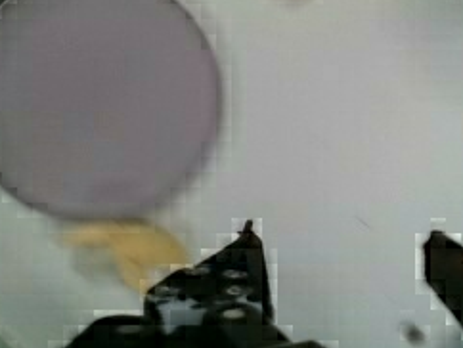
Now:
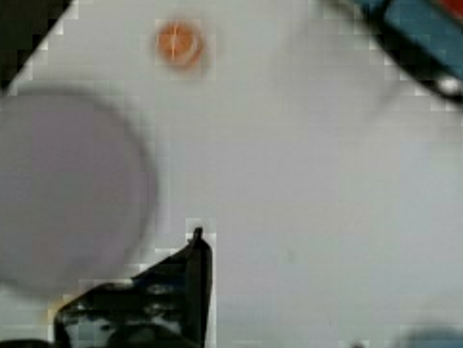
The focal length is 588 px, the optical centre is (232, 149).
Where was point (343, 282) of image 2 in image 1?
out of view
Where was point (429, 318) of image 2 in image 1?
out of view
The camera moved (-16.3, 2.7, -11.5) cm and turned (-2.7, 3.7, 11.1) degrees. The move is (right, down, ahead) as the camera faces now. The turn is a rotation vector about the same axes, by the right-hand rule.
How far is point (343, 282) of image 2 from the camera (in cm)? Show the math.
In image 1: out of view, so can't triangulate
Estimated depth ≈ 56.5 cm
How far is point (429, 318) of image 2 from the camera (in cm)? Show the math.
In image 1: out of view, so can't triangulate
Estimated depth ≈ 56.7 cm
